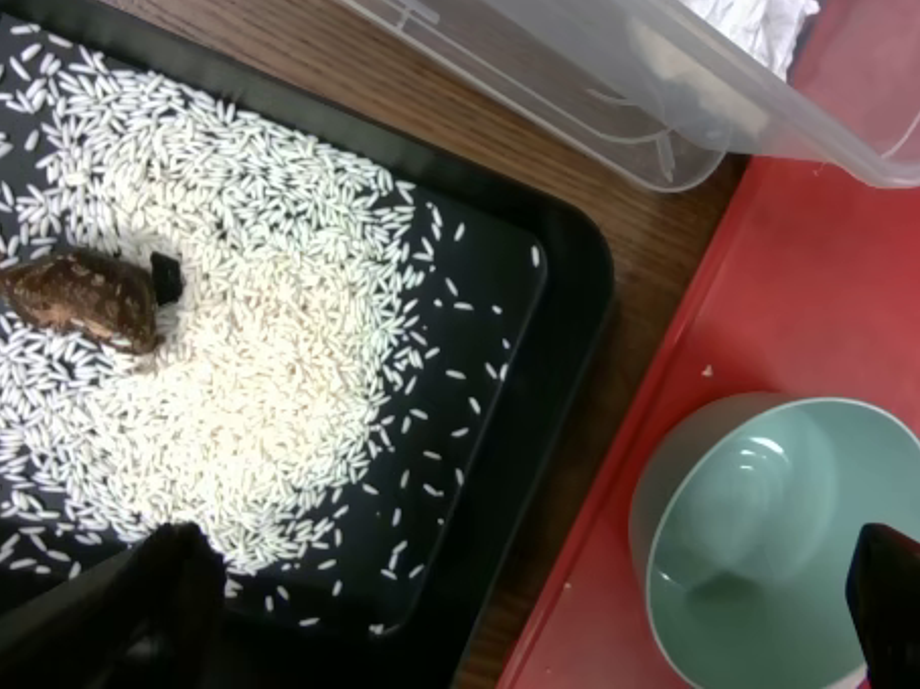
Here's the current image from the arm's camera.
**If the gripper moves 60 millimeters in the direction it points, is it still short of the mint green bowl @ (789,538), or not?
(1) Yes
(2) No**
1

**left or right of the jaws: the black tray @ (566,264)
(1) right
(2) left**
1

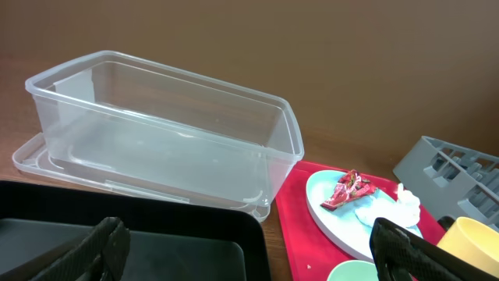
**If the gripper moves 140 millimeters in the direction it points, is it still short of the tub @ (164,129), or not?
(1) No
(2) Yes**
2

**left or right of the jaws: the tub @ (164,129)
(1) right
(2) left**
2

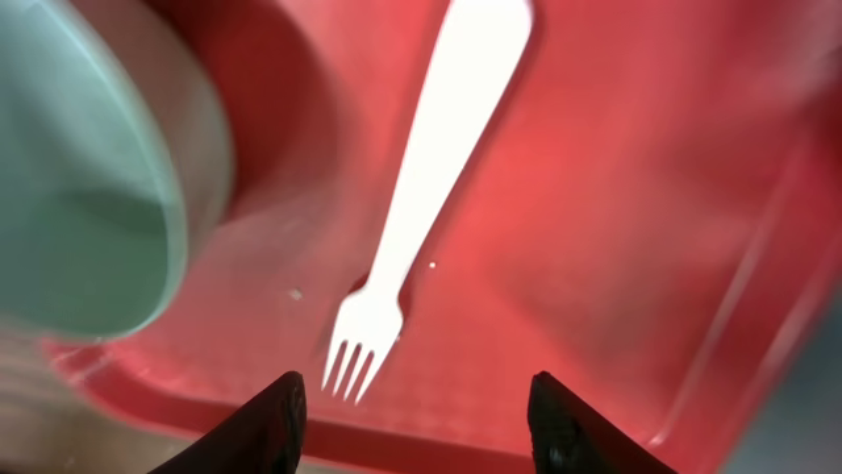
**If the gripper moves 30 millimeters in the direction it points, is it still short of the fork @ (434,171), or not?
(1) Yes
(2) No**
1

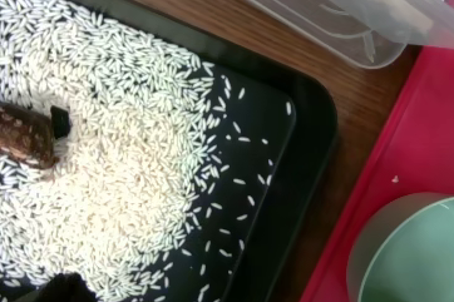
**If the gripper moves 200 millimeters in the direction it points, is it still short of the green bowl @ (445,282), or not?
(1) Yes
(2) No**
2

